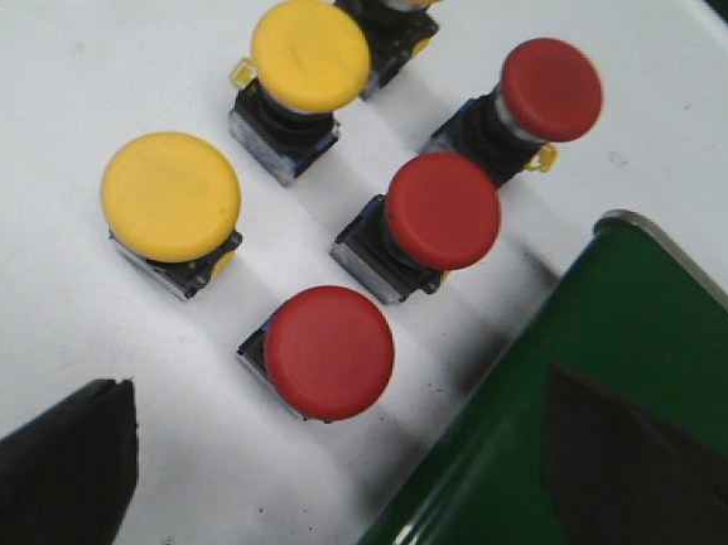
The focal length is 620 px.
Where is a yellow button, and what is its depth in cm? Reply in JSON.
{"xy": [170, 188], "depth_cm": 17.6}
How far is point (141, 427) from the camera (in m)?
0.230
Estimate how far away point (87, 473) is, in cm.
9.4
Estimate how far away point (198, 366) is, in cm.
24.0
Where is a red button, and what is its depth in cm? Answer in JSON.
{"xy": [328, 339], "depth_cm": 17.8}
